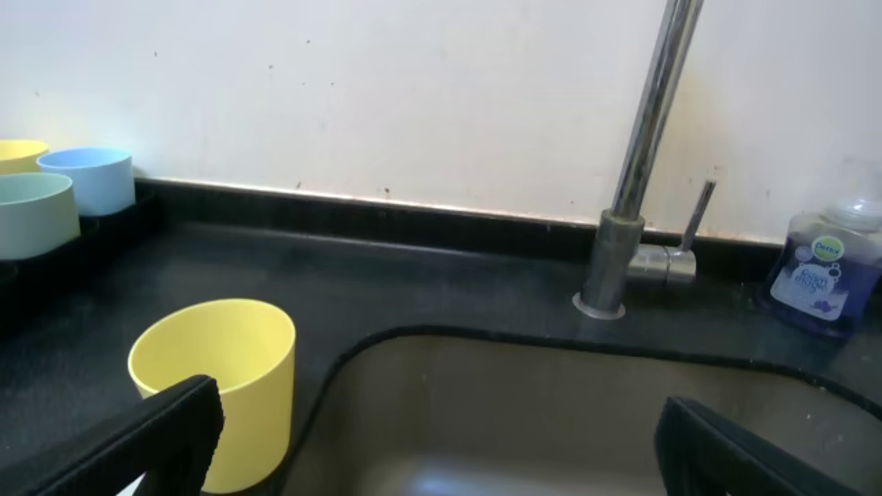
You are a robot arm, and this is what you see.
If the photo is flipped horizontally, on which side of the yellow cup near (225, 339) would the soap bottle near (816, 291) appear: right or left?
left

If I poke the right side of the faucet near (626, 261), as seen in the image, does it move closer to the yellow cup near (225, 339)?
yes

If the faucet near (626, 261) is struck on the side facing away from the soap bottle near (816, 291), which way does it get knocked from the camera's view, left or right?
right

Switching sharp focus from the yellow cup near (225, 339) to the soap bottle near (816, 291), should the focus distance move nearer or farther?
farther

